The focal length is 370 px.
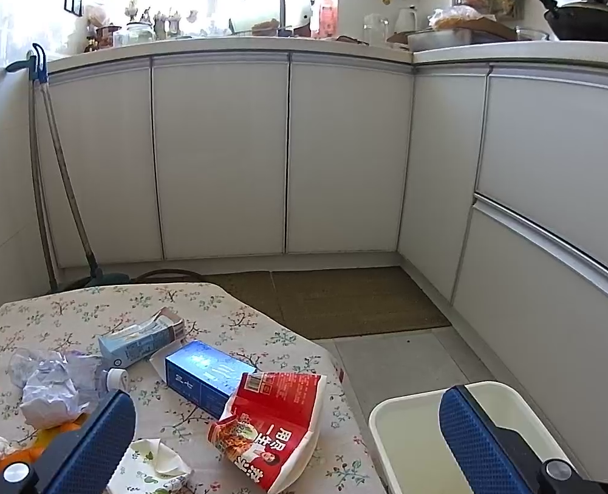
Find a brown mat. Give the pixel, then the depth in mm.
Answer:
(344, 300), 1143 mm

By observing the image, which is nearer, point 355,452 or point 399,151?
point 355,452

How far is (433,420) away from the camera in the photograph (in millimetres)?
431

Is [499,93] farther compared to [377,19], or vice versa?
[377,19]

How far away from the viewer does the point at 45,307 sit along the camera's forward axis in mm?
545

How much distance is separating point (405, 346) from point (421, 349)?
46 millimetres

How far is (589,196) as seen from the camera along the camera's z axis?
50.2 centimetres

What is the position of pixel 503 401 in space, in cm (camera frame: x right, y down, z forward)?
(27.6, 20.2, 42.6)

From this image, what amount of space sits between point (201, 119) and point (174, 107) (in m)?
0.089

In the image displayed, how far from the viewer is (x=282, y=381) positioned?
364mm

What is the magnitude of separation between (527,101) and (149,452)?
0.854 m

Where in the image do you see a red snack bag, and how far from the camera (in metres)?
(274, 434), 0.332 metres

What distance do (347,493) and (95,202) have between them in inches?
42.59

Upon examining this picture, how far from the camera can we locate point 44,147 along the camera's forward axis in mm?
929

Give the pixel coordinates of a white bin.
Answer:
(453, 470)

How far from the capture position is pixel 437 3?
1.312m

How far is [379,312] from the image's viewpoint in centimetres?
109.4

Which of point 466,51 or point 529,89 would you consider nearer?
point 529,89

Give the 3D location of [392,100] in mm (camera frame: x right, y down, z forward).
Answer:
(282, -470, 1108)

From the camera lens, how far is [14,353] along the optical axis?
1.417ft
